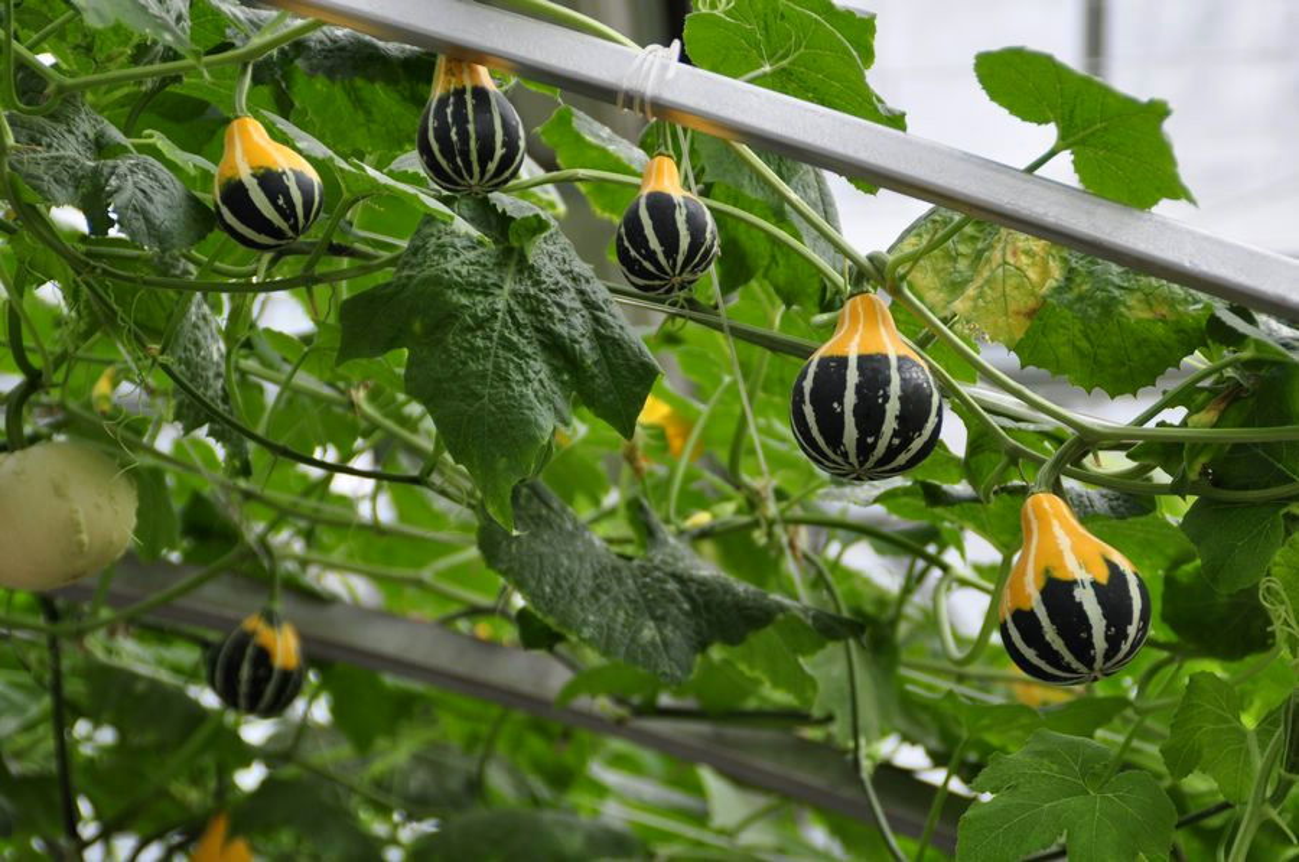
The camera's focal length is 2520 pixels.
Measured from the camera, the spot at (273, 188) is 1.24 meters away.
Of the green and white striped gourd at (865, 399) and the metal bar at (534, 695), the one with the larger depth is the metal bar.
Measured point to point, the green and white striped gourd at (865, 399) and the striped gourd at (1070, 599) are 0.14 meters apart.
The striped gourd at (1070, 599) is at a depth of 1.21 meters.
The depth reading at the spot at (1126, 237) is 1.20 meters.
